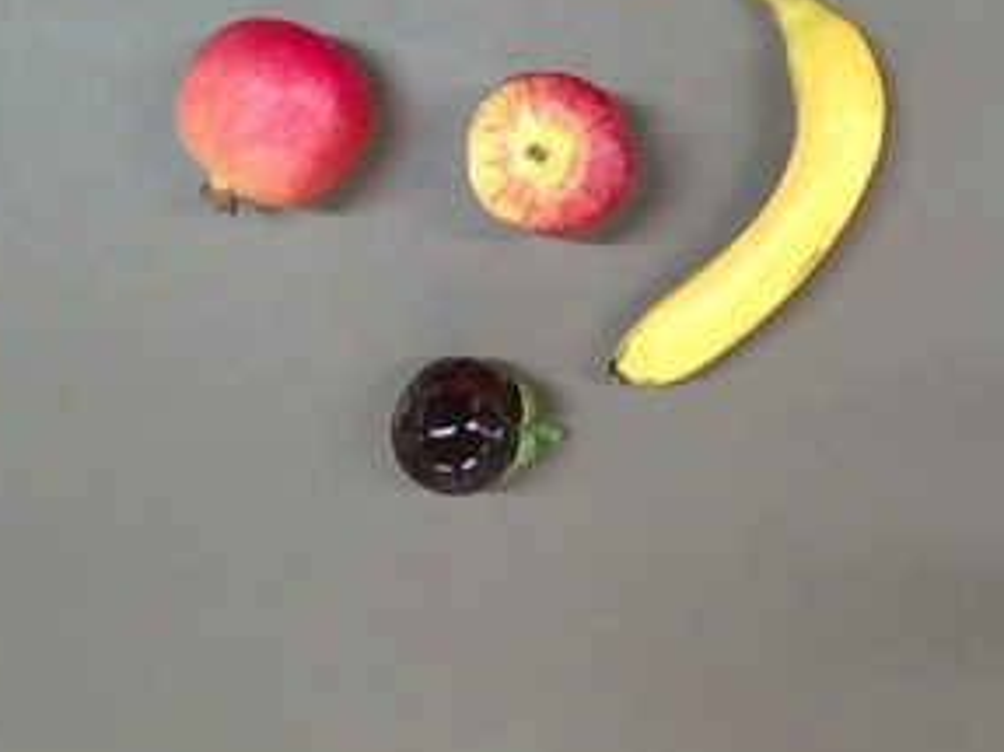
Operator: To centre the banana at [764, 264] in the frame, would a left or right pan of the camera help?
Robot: right
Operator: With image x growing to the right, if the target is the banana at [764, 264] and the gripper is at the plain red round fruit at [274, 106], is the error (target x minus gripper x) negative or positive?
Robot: positive
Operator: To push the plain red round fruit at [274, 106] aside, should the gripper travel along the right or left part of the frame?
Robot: left
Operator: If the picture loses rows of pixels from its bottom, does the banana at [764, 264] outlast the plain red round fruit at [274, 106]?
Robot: no
